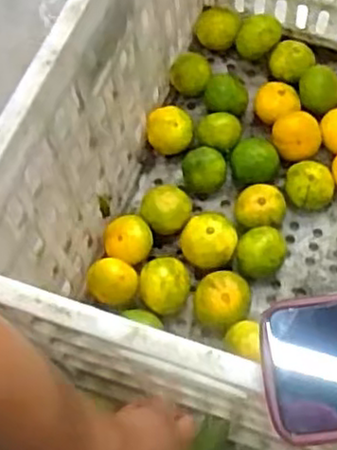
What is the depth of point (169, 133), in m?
0.774
